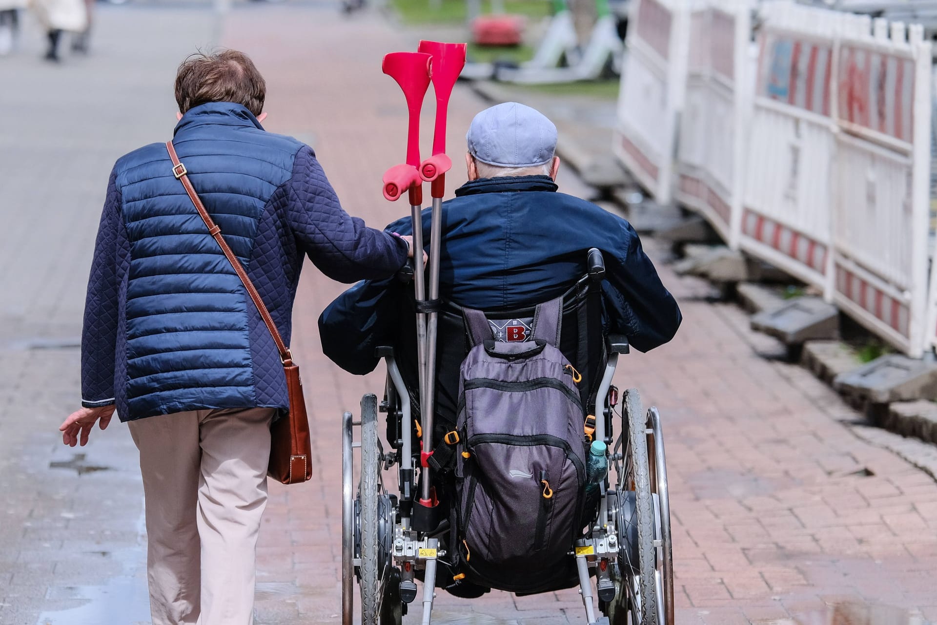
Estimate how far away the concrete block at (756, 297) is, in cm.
1800.0
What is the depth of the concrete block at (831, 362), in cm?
1521.1
